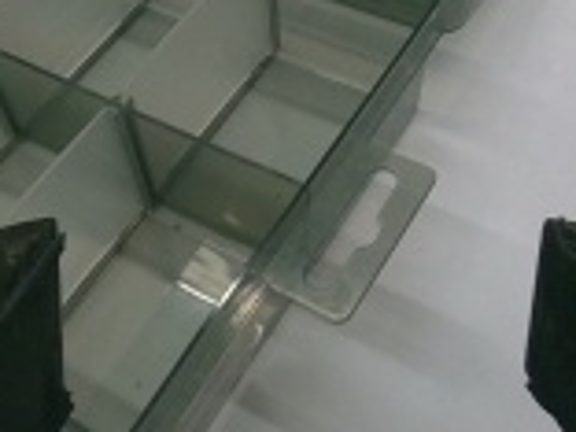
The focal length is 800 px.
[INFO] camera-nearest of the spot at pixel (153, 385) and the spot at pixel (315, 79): The spot at pixel (153, 385).
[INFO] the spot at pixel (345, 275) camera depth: 16.1 centimeters.
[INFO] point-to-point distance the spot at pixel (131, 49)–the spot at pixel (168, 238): 7.2 centimeters.
